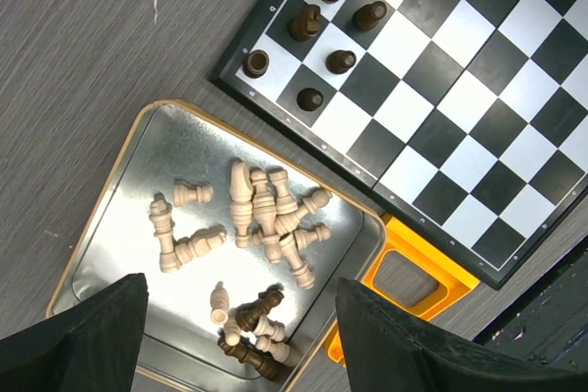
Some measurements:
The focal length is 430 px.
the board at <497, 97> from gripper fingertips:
26cm
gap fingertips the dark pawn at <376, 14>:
22cm
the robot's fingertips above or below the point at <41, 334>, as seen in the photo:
above
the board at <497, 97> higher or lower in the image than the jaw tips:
higher
